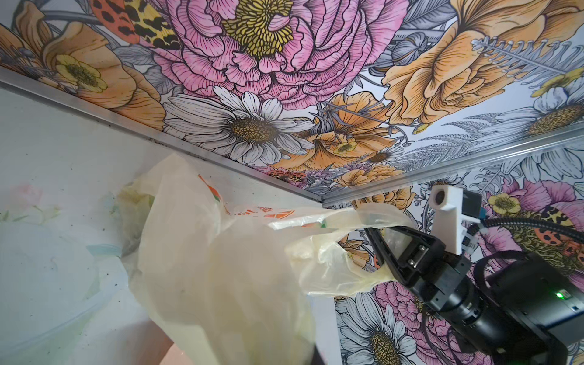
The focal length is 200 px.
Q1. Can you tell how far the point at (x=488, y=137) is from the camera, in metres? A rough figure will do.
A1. 0.57

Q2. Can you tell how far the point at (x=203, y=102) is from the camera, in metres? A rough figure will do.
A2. 0.38

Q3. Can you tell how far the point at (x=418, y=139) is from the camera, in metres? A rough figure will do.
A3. 0.56

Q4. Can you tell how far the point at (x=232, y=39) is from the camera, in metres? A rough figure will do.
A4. 0.28

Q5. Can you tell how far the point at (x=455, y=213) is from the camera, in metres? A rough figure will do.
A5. 0.26

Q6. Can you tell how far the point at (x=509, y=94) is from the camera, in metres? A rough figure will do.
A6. 0.43

